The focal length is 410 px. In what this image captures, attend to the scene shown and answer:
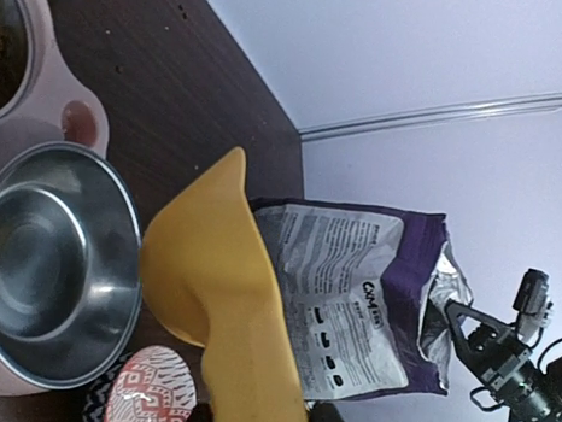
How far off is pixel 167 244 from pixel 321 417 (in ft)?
0.237

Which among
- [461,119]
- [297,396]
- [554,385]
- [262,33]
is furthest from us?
[461,119]

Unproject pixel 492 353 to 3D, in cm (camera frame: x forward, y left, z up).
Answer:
(39.3, -23.8, -15.8)

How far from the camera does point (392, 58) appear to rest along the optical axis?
787 mm

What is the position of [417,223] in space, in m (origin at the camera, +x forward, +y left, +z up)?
(0.381, -0.134, -0.012)

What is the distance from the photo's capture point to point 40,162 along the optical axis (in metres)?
0.196

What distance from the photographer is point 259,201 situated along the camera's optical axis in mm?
518

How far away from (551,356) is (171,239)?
0.969 m

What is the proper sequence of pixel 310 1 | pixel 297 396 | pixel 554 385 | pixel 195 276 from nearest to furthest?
pixel 297 396, pixel 195 276, pixel 554 385, pixel 310 1

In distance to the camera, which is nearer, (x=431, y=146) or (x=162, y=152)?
(x=162, y=152)

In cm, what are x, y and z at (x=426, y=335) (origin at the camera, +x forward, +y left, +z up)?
(41.9, -16.3, -13.8)

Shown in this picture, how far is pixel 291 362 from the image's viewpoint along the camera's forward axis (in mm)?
93

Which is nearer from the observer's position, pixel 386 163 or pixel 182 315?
pixel 182 315

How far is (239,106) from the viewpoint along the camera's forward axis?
2.153ft

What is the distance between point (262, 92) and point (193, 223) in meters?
0.695

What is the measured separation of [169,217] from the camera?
5.14 inches

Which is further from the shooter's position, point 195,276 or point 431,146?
point 431,146

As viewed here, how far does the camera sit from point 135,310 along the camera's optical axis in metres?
0.257

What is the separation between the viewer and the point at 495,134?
941mm

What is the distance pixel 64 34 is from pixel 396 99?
816 millimetres

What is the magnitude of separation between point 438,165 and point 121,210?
2.888 ft

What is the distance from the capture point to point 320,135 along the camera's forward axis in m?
1.077

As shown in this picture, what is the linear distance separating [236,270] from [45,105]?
0.177 metres
